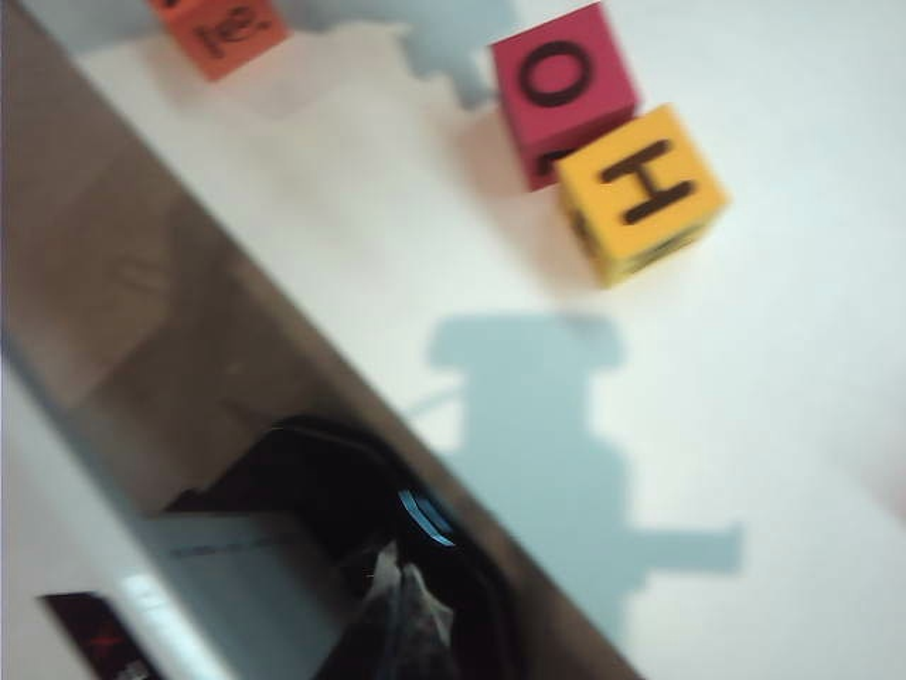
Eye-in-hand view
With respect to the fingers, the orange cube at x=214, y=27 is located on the left.
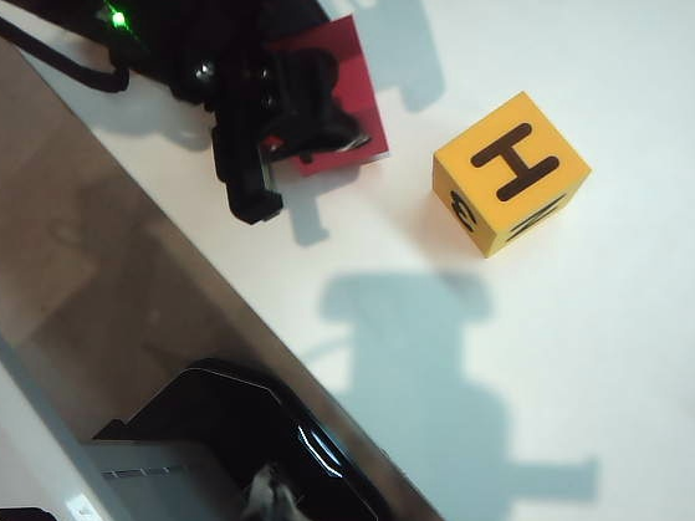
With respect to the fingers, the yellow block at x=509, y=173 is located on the right.
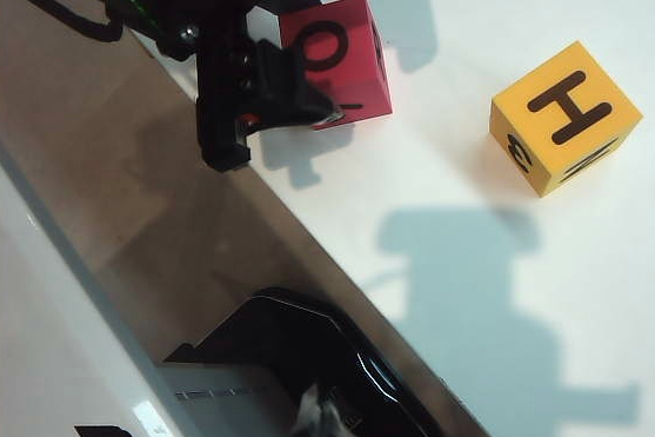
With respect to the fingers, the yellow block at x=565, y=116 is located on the right.
